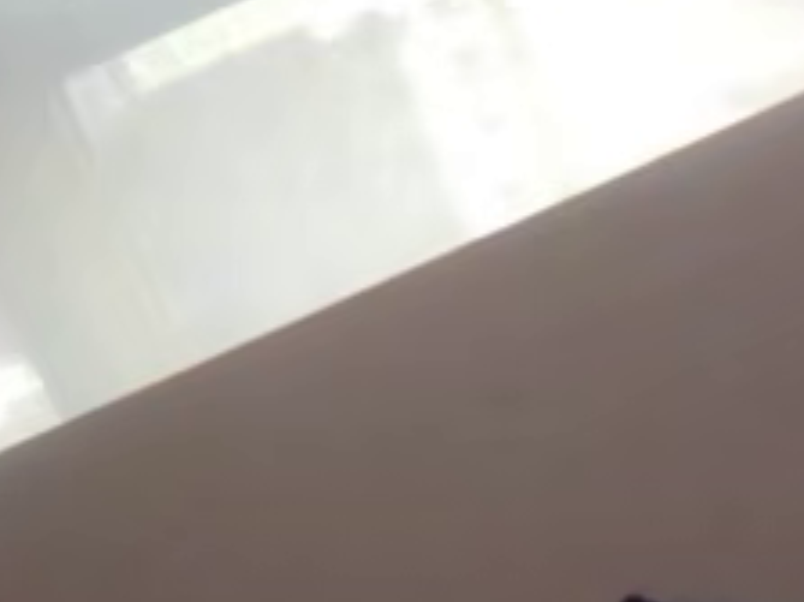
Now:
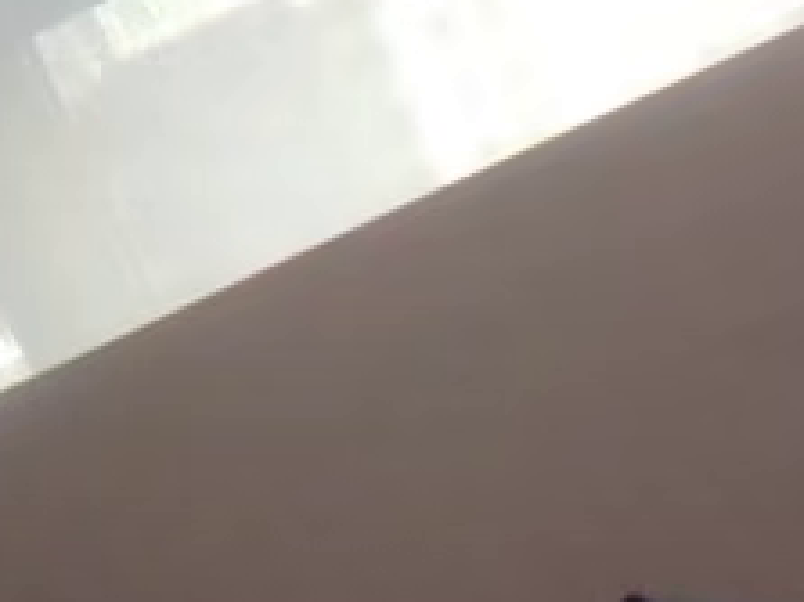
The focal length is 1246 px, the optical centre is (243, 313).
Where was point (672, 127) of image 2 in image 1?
[696, 178]
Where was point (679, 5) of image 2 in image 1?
[703, 49]
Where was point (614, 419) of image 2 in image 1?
[637, 474]
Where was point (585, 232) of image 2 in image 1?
[610, 283]
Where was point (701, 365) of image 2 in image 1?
[723, 421]
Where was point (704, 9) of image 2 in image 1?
[728, 53]
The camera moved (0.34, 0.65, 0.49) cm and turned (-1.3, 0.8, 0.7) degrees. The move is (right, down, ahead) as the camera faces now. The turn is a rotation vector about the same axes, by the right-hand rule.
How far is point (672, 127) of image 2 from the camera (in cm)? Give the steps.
Match in image 1: (696, 178)
Lens distortion: too large to triangulate
Estimated depth ≈ 46.3 cm
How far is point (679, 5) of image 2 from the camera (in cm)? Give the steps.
Match in image 1: (703, 49)
Lens distortion: too large to triangulate
Estimated depth ≈ 69.4 cm
